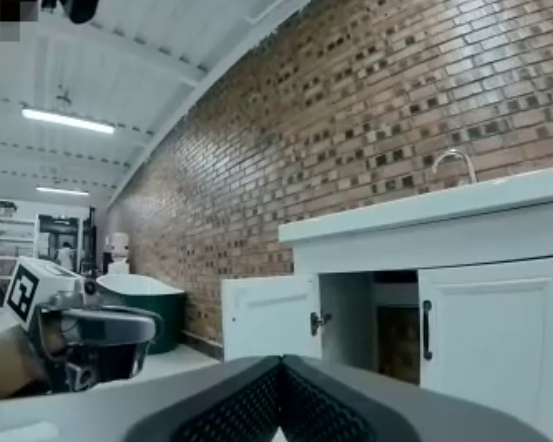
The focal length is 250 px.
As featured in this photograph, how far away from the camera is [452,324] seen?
377 millimetres

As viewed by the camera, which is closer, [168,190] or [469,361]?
[469,361]

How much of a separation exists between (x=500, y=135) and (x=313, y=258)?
29.37 inches

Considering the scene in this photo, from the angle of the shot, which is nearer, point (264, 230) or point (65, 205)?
point (264, 230)

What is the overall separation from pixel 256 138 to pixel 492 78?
1.257 m

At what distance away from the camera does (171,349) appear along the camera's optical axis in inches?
72.63

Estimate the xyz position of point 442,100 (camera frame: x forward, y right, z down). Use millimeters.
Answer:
(783, 610, -453)

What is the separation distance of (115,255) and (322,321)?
346.5 cm

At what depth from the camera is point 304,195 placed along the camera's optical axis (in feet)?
4.044

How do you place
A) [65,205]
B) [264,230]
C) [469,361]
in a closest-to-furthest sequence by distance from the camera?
[469,361]
[264,230]
[65,205]

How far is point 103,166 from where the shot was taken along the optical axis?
3777mm

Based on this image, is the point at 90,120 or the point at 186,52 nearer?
the point at 186,52

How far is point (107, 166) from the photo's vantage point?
3787 mm

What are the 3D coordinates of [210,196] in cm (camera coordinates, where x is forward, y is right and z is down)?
(188.9, -50.9, -18.7)

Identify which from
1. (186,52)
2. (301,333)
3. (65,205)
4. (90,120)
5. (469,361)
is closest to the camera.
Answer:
(469,361)

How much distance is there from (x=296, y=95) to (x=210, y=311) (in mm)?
1560

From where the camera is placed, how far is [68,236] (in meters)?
3.736

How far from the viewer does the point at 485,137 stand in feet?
2.214

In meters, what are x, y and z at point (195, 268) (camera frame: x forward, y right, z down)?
(1.976, -0.666, 0.384)

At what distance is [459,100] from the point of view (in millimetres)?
738

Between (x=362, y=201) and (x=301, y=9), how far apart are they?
1356mm

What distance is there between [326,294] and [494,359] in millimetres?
425

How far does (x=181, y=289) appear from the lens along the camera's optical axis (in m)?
2.141
